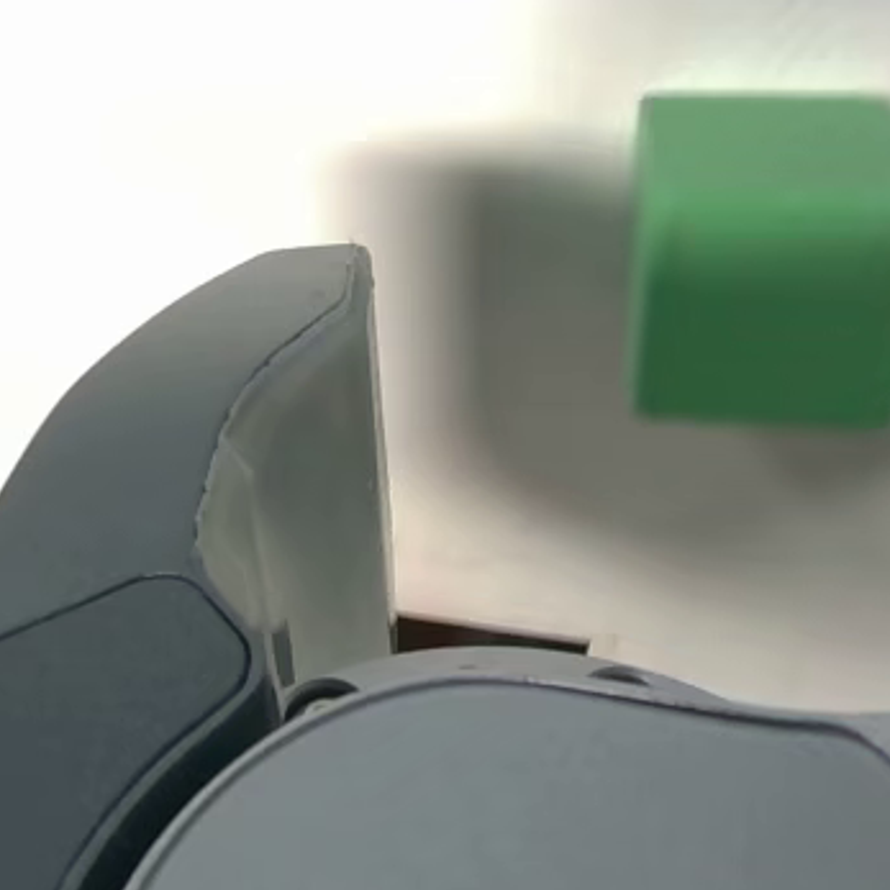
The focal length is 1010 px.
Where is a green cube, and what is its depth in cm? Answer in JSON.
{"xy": [796, 216], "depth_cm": 13.5}
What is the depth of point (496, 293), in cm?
19.8
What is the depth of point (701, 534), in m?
0.222
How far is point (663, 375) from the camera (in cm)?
15.2
